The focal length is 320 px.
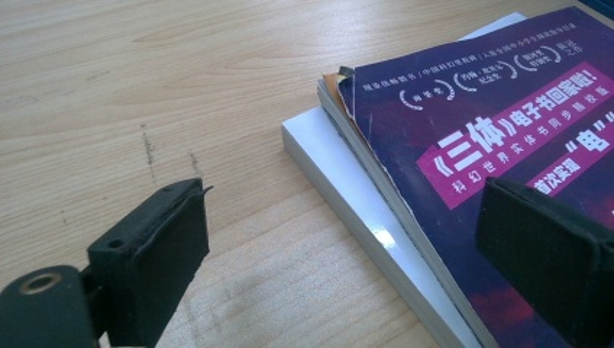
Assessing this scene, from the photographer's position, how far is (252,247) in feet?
0.457

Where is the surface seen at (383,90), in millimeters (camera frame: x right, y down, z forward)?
(37, -41, 151)

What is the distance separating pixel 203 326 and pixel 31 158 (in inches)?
5.10

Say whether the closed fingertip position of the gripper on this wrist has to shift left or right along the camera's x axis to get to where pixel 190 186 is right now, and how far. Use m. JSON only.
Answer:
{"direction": "left", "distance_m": 0.042}

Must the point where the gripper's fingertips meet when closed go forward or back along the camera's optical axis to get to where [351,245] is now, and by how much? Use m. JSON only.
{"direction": "forward", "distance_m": 0.027}

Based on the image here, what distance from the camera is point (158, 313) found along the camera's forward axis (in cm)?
6.7

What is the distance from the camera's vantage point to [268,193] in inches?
6.06

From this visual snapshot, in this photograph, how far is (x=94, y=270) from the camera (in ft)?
0.192

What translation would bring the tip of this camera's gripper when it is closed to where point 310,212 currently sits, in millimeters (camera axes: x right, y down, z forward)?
(-8, 10, 35)

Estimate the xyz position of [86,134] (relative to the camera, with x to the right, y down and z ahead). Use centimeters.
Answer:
(-12.1, -2.3, 17.1)

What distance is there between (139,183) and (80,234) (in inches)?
1.30

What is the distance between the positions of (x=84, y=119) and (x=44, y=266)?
8.4 cm

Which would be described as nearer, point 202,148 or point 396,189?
point 396,189

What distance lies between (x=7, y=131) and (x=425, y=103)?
0.728 ft

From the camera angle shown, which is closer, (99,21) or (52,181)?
(52,181)

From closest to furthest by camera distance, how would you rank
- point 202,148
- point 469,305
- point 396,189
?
point 469,305 → point 396,189 → point 202,148

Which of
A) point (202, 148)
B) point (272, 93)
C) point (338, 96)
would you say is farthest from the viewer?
point (272, 93)

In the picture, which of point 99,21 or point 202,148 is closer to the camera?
point 202,148

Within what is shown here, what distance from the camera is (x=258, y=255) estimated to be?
137 mm

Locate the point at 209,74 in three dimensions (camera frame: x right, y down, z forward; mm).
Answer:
(-62, -64, 198)

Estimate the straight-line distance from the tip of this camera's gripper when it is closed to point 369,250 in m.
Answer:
0.036

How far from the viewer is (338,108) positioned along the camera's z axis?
145mm

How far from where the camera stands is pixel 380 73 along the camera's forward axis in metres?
0.158

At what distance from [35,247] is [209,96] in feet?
0.367

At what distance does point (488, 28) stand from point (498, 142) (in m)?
0.103

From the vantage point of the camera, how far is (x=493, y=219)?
0.088 meters

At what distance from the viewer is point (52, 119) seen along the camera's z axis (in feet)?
0.579
